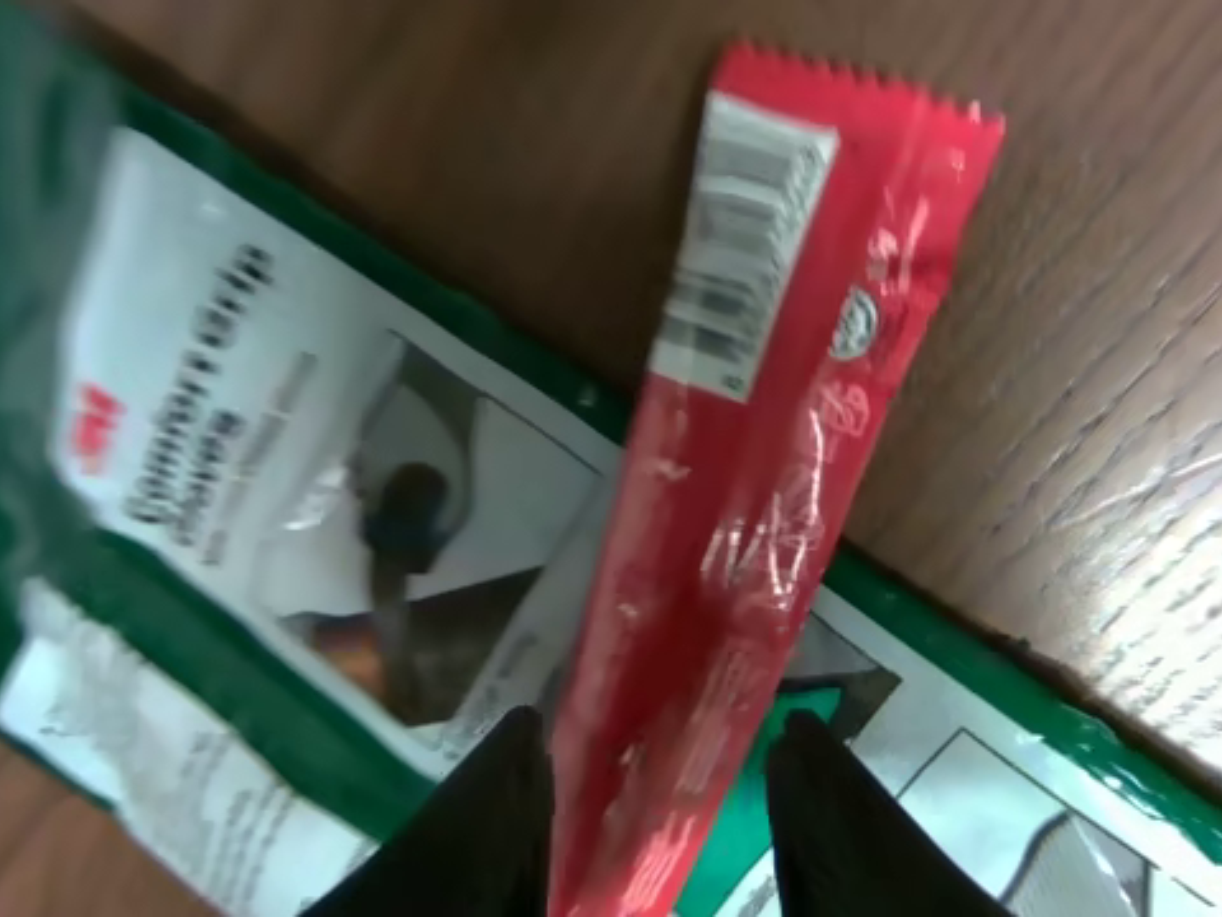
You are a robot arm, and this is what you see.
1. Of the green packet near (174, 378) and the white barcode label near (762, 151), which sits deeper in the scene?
The green packet
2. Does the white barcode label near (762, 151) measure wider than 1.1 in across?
No
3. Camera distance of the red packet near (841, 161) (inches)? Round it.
4 in
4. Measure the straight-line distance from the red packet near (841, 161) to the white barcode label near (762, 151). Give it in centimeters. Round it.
1 cm
